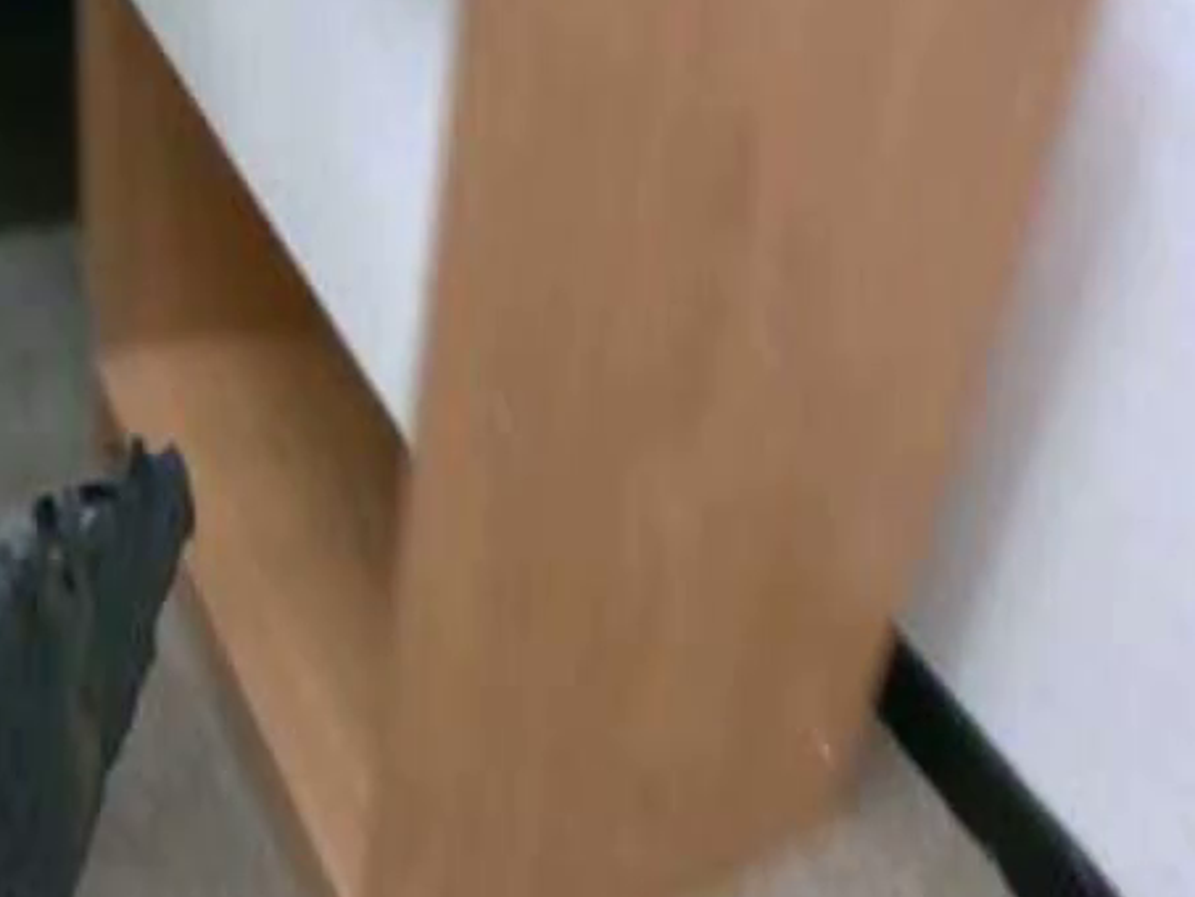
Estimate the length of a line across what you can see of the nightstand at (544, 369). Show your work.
Actual size ≈ 51.2 cm
Edges: (88, 234), (940, 487)
Apparent size = √((940 − 88)² + (487 − 234)²) = 889 px
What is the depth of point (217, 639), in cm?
69.3
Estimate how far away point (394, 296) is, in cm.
46.5
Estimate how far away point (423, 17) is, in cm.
41.1
